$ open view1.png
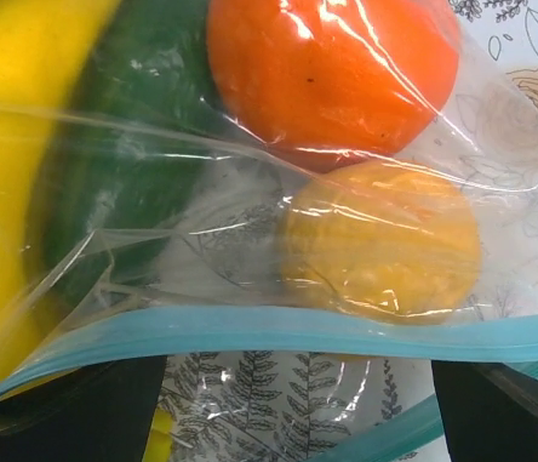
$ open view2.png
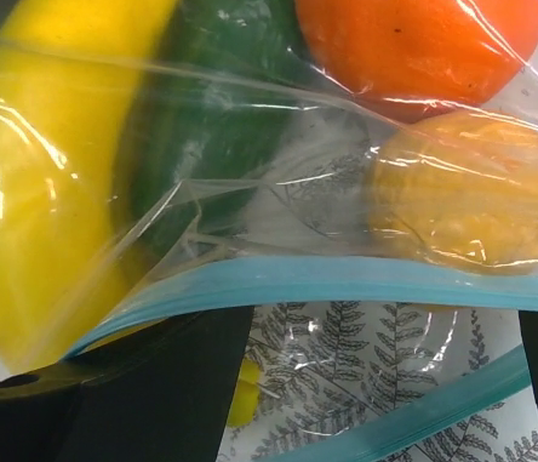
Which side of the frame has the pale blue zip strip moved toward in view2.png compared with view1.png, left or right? Right.
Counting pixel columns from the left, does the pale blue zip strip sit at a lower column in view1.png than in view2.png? Yes.
